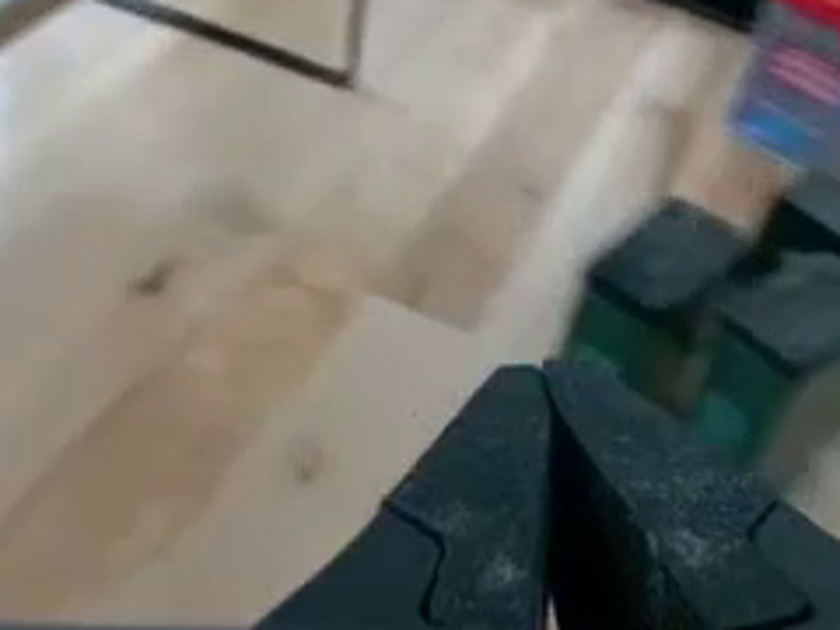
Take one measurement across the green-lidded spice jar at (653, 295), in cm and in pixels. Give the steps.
Actual size ≈ 4.0 cm
Edge pixels: (589, 270), (706, 317)
Size in the image = √((706 - 589)² + (317 - 270)²) = 126 px
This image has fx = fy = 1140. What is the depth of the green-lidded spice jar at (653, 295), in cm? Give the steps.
Depth = focal length × actual size / size in the image = 1140 × 4.0 / 126 = 36.2 cm
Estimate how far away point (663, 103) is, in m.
0.583
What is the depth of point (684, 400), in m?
0.365
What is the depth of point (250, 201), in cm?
47.4
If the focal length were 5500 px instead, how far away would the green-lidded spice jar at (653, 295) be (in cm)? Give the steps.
Depth = focal length × actual size / size in the image = 5500 × 4.0 / 126 = 174.6 cm
